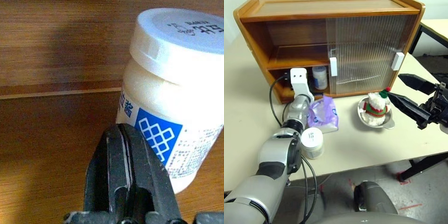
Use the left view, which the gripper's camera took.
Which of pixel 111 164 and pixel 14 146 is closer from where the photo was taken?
pixel 111 164

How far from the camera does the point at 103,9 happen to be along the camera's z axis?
0.659ft

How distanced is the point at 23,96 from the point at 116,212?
175mm

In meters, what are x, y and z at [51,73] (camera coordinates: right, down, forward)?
(-0.057, -0.037, 0.226)

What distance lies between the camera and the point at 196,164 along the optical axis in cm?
13.1

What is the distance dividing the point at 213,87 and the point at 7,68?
181 millimetres

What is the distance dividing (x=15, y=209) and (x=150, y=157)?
0.094m

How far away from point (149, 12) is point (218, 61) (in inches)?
1.67

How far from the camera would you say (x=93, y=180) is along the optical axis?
75 millimetres

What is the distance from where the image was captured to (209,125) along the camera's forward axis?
0.106 meters

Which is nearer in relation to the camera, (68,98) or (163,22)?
(163,22)

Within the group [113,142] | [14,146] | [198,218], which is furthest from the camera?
[14,146]

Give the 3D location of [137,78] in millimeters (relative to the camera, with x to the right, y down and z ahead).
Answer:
(11, -15, 106)

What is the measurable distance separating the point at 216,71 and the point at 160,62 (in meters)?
0.020

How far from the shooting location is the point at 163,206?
6.5cm

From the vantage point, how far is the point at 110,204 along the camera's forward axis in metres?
0.064

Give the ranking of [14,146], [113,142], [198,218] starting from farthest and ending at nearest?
1. [14,146]
2. [113,142]
3. [198,218]

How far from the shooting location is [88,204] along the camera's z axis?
6.7 cm

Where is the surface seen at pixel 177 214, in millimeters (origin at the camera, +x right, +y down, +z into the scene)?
(18, 29, 66)

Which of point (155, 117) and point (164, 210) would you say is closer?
point (164, 210)

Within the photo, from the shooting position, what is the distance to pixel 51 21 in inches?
7.75

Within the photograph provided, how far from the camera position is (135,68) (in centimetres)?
10.7
